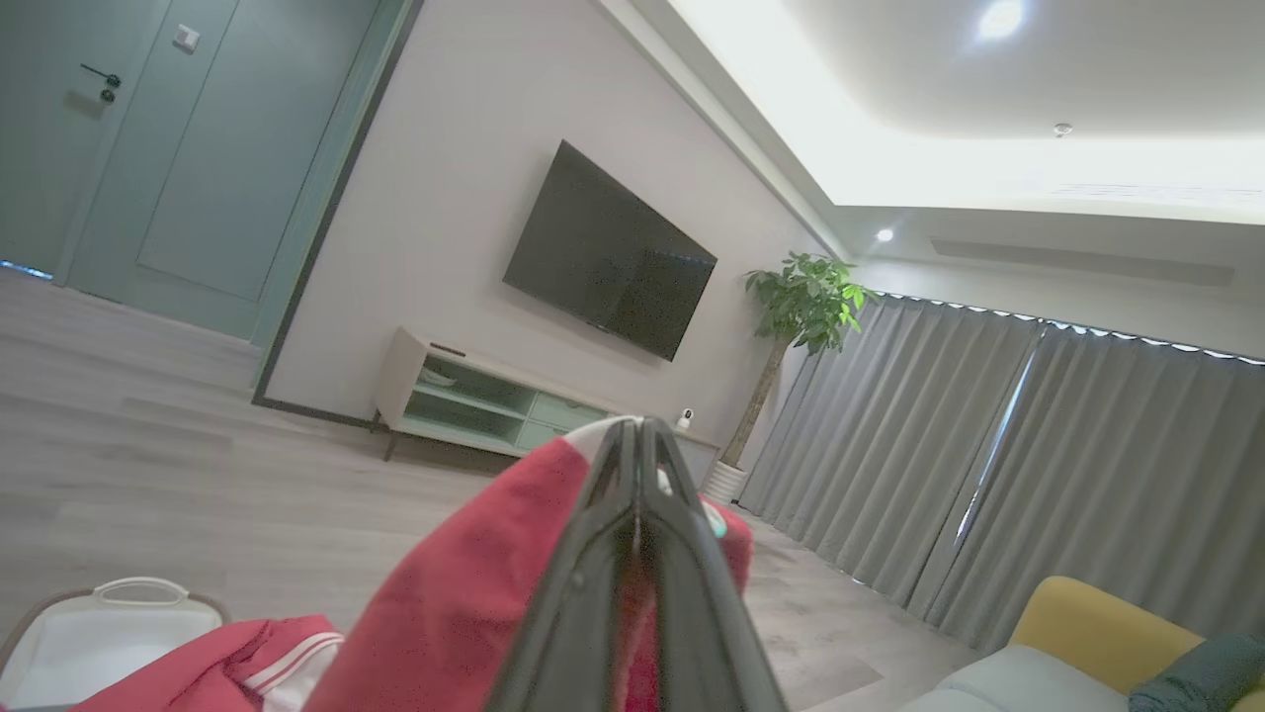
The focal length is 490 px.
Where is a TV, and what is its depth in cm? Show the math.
Location: (608, 263)
Opposite edges: (583, 319), (641, 200)
Span in pixels = √((641 - 583)² + (319 - 200)²) = 132 px
Physical span ≈ 70.7 cm
Distance = focal length × physical span / span in pixels = 490 × 70.7 / 132 = 262.4 cm
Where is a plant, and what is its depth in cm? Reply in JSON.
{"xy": [810, 298], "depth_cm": 324.7}
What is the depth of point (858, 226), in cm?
358.9
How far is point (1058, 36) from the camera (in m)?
1.64
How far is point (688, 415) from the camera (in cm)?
341.8
